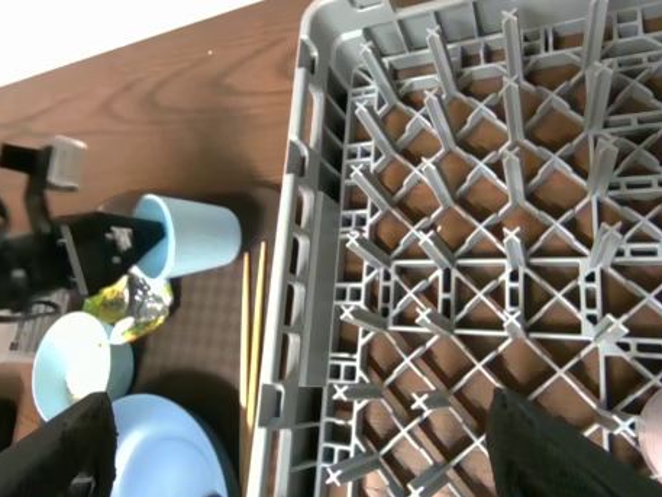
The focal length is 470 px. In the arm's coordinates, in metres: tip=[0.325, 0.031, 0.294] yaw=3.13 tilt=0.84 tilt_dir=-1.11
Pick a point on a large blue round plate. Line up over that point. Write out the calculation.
Large blue round plate: pixel (176, 475)
Where the gripper would land: (486, 411)
Offset right in the image ≈ -0.288 m
Offset up in the image ≈ -0.063 m
Image right, in the arm's axes = (cos(yaw), sin(yaw)) = (cos(3.13), sin(3.13)) = (-1.000, 0.012)
Image up, in the arm's axes = (-sin(yaw), cos(yaw)) = (-0.012, -1.000)
Move = offset right · image right + offset up · image up = -0.288 · (-1.000, 0.012) + (-0.063) · (-0.012, -1.000) = (0.289, 0.060) m
Target = tip + move = (0.325, 0.031) + (0.289, 0.060) = (0.614, 0.091) m
Distance to move = √(0.289² + 0.060²) = 0.295 m
Lined up to begin with (within 0.02 m)? 0.295 ≥ 0.02, so no
